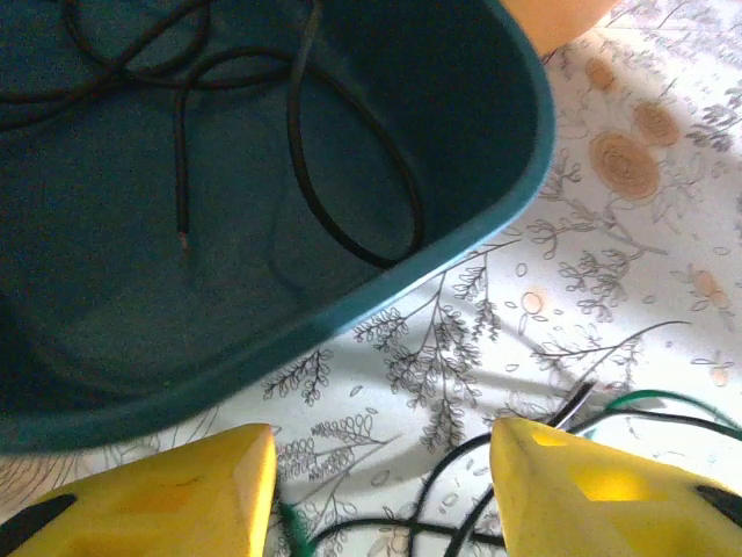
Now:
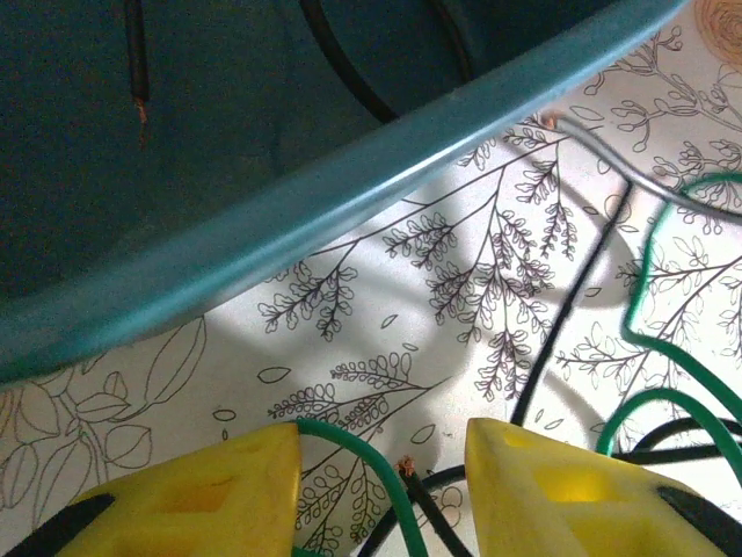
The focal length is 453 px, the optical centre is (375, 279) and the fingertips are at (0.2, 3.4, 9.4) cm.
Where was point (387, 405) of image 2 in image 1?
[353, 456]
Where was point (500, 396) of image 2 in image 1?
[440, 449]
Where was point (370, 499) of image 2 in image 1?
[339, 529]
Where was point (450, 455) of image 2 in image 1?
[400, 494]
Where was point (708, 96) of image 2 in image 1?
[601, 216]
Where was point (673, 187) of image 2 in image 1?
[574, 286]
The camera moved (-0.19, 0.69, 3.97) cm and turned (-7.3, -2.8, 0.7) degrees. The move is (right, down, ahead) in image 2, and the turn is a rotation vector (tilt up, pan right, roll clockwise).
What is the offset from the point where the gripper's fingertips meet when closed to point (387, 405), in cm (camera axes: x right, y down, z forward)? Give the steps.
Match in image 1: (353, 456)
Lens distortion: small, but there's too little parallax to triangulate reliably
Depth by eye ~ 10.4 cm
Right of the camera = (x - centre x) * depth / focal length = (387 - 375) * 10.4 / 453 = 0.3 cm
Down from the camera = (y - centre y) * depth / focal length = (405 - 279) * 10.4 / 453 = 2.9 cm
From the fingertips = (right, down, depth) - fingertips = (0.3, 2.9, 10.4) - (0.2, 3.4, 9.4) = (0.1, -0.5, 1.0) cm
Would closing now pinch that exact spot? maybe
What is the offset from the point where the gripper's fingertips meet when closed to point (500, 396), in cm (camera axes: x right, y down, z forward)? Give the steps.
Match in image 1: (440, 449)
Lens distortion: small
Corrected for the turn = (440, 449) rotated by (7.3, 2.8, -0.7) degrees = (462, 386)
Disparity in x = 462 - 500 = -38 px
Pixels from centre = 462 - 375 = 87 px
Depth = (focal length * move right - pixels from centre * move ahead) / disparity = (453 * (-0.19) - 87 * 3.97) / (-38) = (-86.07 - 345.39) / (-38) = -431.46 / (-38) = 11.4 cm
Right of the camera = (x - centre x) * depth / focal length = (500 - 375) * 11.4 / 453 = 3.1 cm
Down from the camera = (y - centre y) * depth / focal length = (396 - 279) * 11.4 / 453 = 2.9 cm
From the fingertips = (right, down, depth) - fingertips = (3.1, 2.9, 11.4) - (0.2, 3.4, 9.4) = (2.9, -0.5, 2.0) cm
Would closing now pinch that exact spot? no
